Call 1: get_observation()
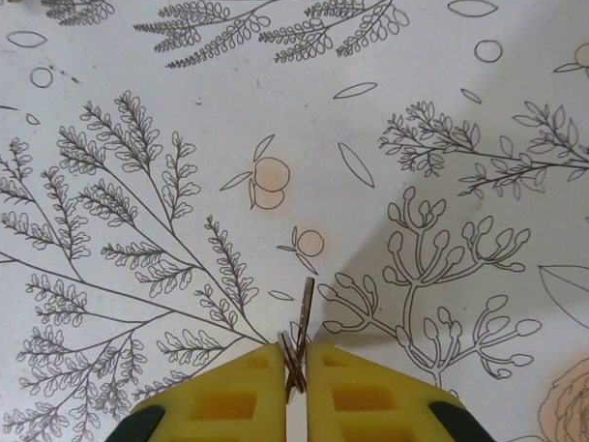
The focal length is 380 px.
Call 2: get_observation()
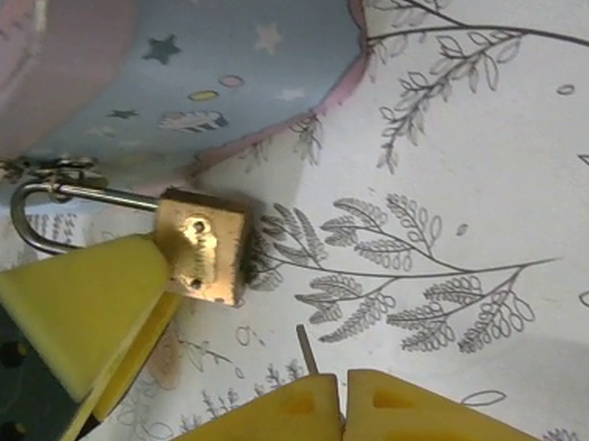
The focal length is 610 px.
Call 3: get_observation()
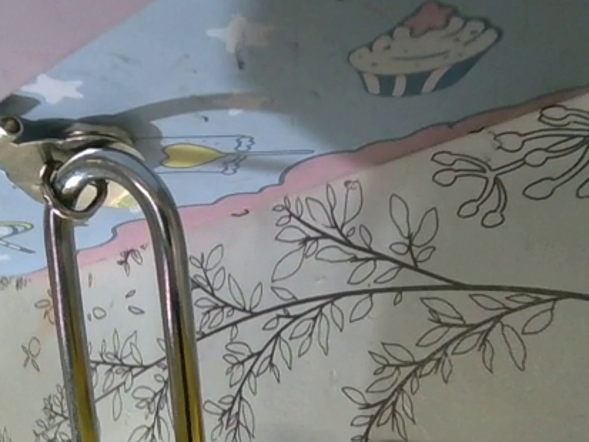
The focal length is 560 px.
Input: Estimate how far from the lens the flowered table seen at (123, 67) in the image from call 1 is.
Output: Depth: 10.0 cm.
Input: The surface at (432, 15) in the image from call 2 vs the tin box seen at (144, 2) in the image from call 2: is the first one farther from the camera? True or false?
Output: True
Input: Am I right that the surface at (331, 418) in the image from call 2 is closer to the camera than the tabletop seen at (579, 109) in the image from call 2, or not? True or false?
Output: True
